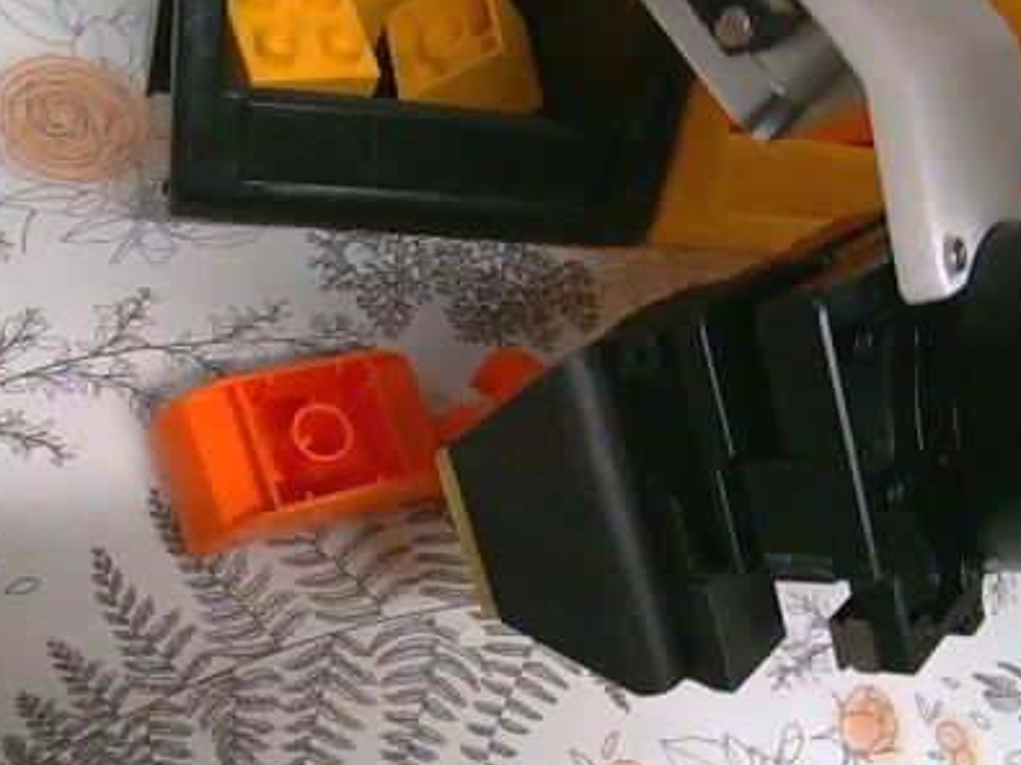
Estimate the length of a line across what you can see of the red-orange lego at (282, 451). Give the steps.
Physical span ≈ 5.9 cm
Opposite edges: (166, 480), (427, 415)
Apparent span = √((427 − 166)² + (480 − 415)²) = 269 px
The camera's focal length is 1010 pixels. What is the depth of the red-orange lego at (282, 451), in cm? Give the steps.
Distance = focal length × physical span / apparent span = 1010 × 5.9 / 269 = 22.2 cm
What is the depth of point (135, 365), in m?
0.23
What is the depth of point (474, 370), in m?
0.26
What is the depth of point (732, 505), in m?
0.15
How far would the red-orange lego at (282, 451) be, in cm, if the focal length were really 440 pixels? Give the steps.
Distance = focal length × physical span / apparent span = 440 × 5.9 / 269 = 9.7 cm
